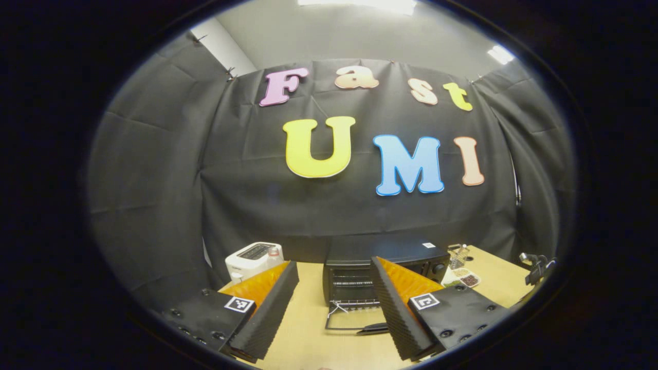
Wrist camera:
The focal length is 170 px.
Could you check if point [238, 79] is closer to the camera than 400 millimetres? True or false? False
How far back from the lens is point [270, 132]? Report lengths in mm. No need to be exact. 784 millimetres
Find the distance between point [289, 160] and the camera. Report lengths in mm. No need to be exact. 753 millimetres
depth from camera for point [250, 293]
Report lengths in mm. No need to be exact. 78 millimetres
